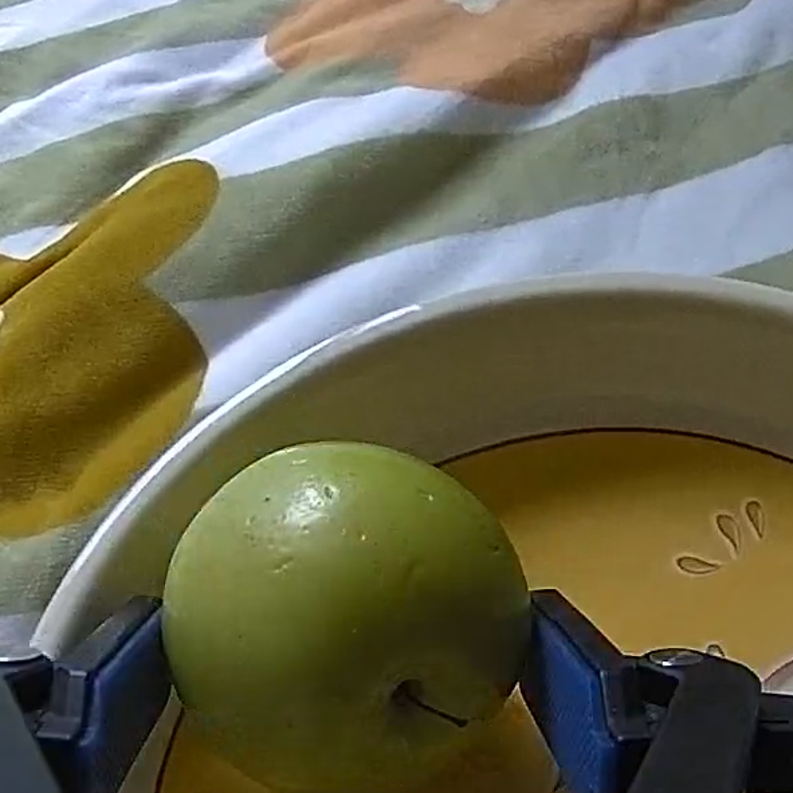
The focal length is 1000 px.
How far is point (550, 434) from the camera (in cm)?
19.9
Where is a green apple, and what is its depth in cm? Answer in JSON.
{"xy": [348, 613], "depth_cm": 12.3}
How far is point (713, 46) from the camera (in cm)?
58.4
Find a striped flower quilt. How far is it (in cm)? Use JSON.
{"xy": [94, 103], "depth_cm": 63.8}
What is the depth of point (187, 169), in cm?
53.9
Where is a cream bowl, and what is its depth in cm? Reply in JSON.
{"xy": [631, 345], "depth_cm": 19.1}
